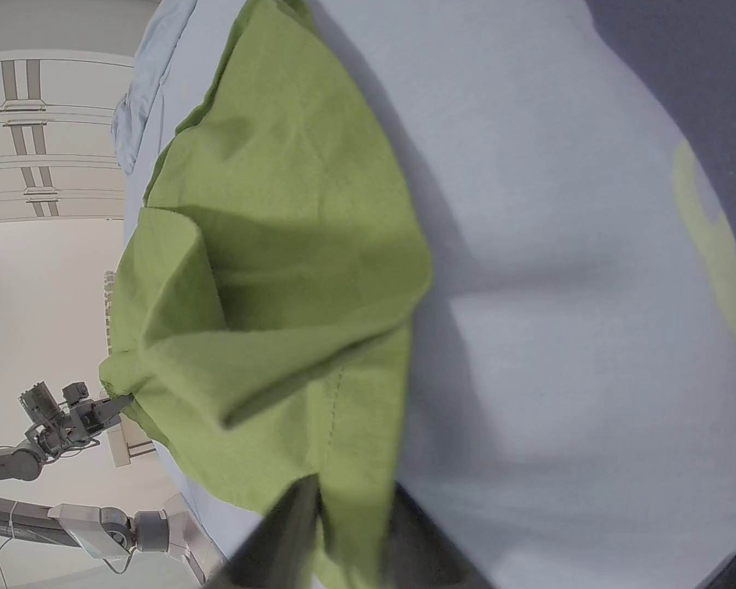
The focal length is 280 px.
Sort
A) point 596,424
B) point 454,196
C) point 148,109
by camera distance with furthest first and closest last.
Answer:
point 148,109 → point 454,196 → point 596,424

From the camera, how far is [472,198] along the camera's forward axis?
6.2cm

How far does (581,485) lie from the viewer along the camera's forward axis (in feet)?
0.141

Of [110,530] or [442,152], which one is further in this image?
[110,530]

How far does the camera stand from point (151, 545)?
30.4 cm

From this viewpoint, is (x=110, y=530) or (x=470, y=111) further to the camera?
(x=110, y=530)

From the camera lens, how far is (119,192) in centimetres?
149.8

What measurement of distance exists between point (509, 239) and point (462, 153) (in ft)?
0.078

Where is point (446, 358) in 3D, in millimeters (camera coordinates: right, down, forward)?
(19, 15, 67)

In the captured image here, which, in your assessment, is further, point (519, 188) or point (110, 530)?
point (110, 530)

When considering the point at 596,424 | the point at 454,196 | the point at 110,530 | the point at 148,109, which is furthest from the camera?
the point at 148,109

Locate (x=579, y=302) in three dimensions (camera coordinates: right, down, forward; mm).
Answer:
(40, 0, 48)

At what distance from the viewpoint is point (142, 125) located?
57.4 centimetres

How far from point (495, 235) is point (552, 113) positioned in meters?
0.030

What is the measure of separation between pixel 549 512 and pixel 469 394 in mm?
34

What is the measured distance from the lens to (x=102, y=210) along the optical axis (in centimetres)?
159.1

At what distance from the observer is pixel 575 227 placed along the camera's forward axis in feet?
0.159

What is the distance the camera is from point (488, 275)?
0.060 m

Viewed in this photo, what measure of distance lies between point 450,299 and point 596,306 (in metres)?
0.031

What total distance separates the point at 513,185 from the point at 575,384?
0.042 meters

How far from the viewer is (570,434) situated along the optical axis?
0.047m

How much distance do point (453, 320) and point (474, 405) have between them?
2.0cm

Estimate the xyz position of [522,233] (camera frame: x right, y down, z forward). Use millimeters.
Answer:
(32, -13, 56)
